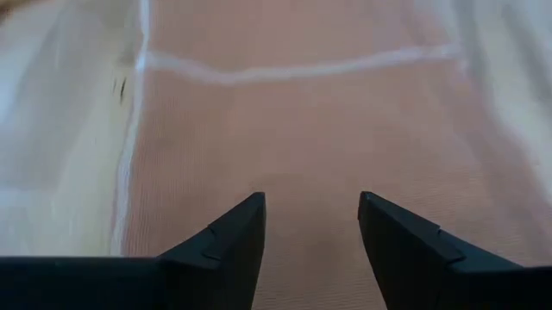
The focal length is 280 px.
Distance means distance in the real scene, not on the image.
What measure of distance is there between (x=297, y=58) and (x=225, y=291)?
153 millimetres

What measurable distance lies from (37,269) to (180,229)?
0.331ft

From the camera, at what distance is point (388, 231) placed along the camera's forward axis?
79 mm

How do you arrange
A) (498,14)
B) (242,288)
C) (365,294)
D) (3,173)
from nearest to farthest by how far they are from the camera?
(242,288)
(365,294)
(3,173)
(498,14)

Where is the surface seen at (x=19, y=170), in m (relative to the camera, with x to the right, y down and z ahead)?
(-0.140, 0.007, 0.149)

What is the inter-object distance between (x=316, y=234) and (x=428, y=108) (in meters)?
0.098

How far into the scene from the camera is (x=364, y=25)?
19.1cm

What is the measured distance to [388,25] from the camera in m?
0.190

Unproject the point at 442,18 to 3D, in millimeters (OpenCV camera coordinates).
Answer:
(114, -96, 192)

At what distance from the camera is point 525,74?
0.168 metres

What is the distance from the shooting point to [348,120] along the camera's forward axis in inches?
6.19

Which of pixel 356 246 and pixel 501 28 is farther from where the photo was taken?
pixel 501 28

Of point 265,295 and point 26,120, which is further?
point 26,120

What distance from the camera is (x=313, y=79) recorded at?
0.171 m

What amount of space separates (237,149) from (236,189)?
0.023m

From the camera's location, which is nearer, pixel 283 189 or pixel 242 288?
pixel 242 288

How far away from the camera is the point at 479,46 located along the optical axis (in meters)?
0.179

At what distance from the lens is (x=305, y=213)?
0.135 m

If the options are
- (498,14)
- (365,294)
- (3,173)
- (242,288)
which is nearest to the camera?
(242,288)

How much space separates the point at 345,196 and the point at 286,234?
0.113 feet

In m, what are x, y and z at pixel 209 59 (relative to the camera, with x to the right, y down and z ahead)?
(-0.045, -0.063, 0.180)

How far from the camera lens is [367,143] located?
150mm

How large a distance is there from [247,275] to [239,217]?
0.016m
